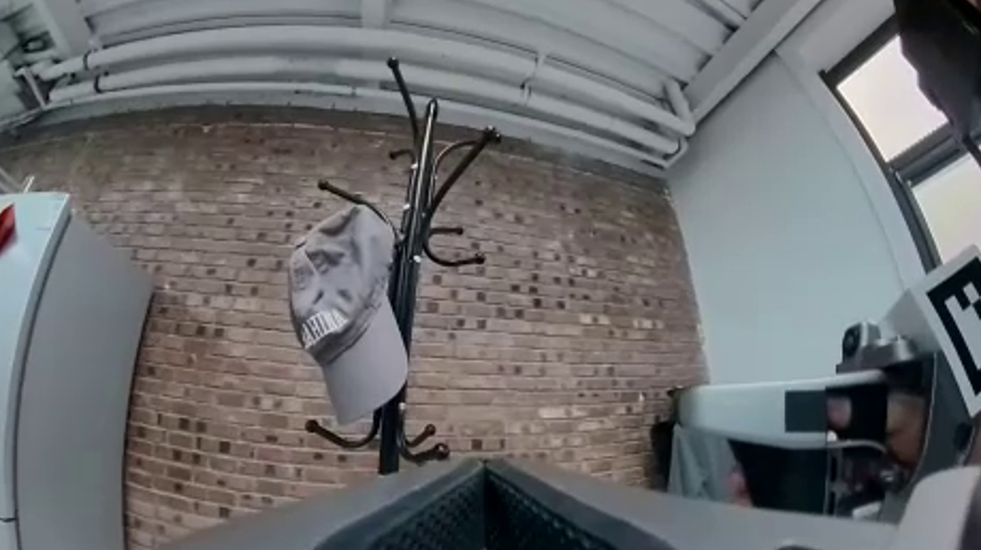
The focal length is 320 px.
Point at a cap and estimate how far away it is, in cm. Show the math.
Location: (344, 259)
Edges: (294, 321), (391, 310)
Span in the image = sqrt((391 - 294)**2 + (321 - 310)**2) = 98 px
True span ~ 11.7 cm
Distance from the camera = focal length * true span / span in the image = 320 * 11.7 / 98 = 38.2 cm
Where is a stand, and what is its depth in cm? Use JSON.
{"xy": [414, 235], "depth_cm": 54.3}
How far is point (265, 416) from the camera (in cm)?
95.4
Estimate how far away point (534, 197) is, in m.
1.559
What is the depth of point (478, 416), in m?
1.187
